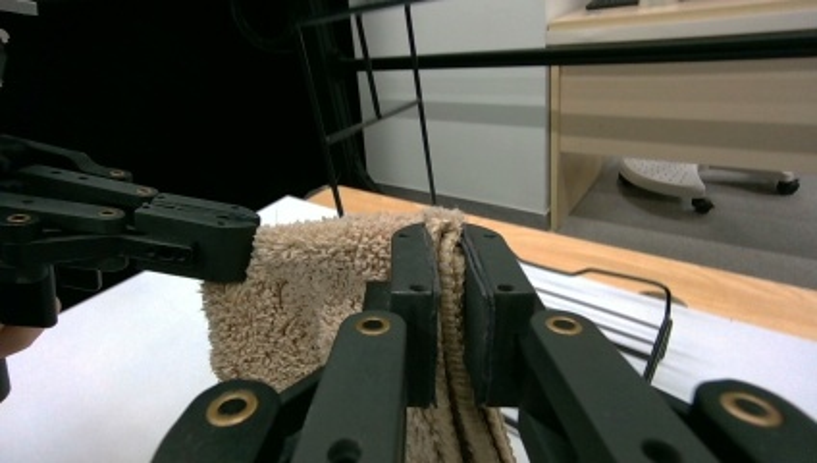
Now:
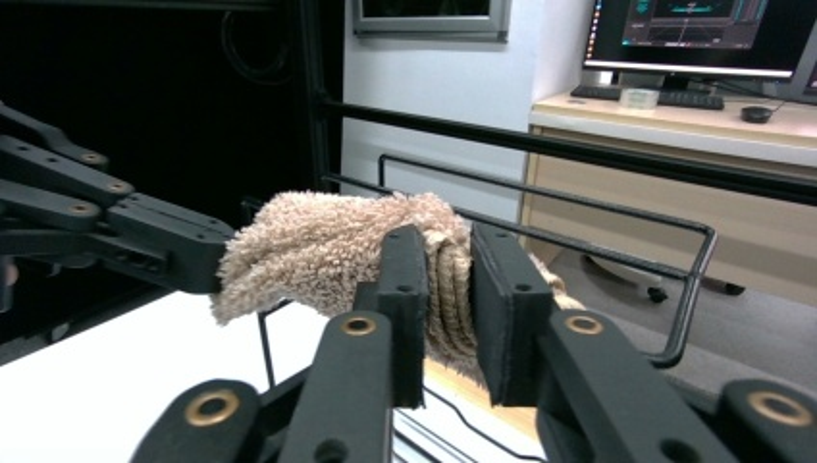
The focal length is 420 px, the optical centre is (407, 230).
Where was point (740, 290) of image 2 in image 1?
[794, 188]
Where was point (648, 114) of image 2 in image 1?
[670, 9]
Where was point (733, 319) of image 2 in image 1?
[788, 217]
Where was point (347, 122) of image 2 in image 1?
[362, 76]
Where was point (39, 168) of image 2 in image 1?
moved
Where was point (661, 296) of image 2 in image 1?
[707, 205]
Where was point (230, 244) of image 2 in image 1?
moved
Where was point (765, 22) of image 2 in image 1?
out of view
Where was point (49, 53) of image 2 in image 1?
[82, 49]
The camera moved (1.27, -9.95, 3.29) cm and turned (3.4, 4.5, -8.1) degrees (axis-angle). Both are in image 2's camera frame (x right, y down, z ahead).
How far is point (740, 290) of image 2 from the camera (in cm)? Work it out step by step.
Match in image 1: (794, 188)
Lens distortion: small
With the camera's turn undone = (794, 188) rotated by (-3.4, -4.5, 8.1) degrees = (737, 264)
Disparity in y = 264 - 290 = -26 px
Pixels from centre = 264 - 230 = 34 px
Depth = (focal length × move down - pixels from centre × move ahead) / disparity = (420 × (-9.95) - 34 × 3.29) / (-26) = (-4179 - 111.86) / (-26) = -4290.86 / (-26) = 165.0 cm
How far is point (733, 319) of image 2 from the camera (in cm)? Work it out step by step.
Match in image 1: (788, 217)
Lens distortion: small
With the camera's turn undone = (788, 217) rotated by (-3.4, -4.5, 8.1) degrees = (730, 290)
Disparity in y = 290 - 319 = -29 px
Pixels from centre = 290 - 230 = 60 px
Depth = (focal length × move down - pixels from centre × move ahead) / disparity = (420 × (-9.95) - 60 × 3.29) / (-29) = (-4179 - 197.4) / (-29) = -4376.4 / (-29) = 150.9 cm
